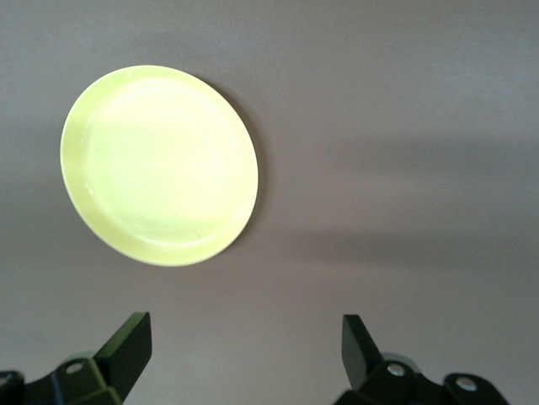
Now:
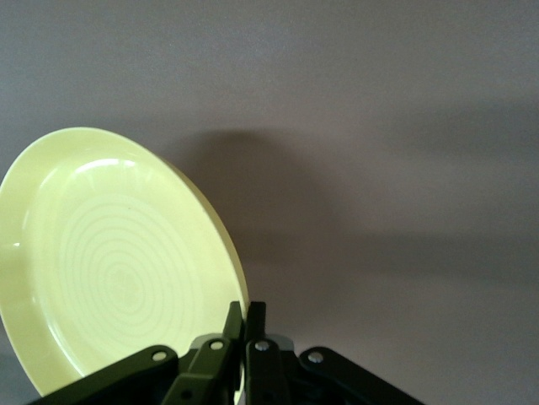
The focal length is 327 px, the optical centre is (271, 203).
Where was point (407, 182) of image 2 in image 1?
[330, 174]
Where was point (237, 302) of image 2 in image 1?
on the gripper
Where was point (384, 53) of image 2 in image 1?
[314, 76]
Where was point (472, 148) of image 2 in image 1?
[375, 150]
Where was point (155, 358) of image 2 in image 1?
on the gripper
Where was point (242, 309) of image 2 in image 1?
on the gripper
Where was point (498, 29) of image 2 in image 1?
[390, 68]
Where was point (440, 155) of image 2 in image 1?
[353, 154]
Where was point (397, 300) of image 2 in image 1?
[323, 269]
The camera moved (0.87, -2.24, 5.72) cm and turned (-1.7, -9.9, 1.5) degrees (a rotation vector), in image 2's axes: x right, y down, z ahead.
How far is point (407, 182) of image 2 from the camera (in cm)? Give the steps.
Same point in image 1: (330, 174)
Lens distortion: small
Without the rotation = (330, 174) rotated by (1.7, 9.9, -1.5) degrees = (390, 160)
Disparity in y = 160 - 182 = -22 px
Pixels from centre = 160 - 203 = -43 px
Depth = (focal length * move down - pixels from centre * move ahead) / disparity = (327 * (-2.24) - (-43) * 5.72) / (-22) = (-732.48 - (-245.96)) / (-22) = -486.52 / (-22) = 22.1 cm
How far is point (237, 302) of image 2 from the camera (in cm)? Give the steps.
Same point in image 1: it moves with the camera, so can't triangulate
Depth ≈ 15.4 cm
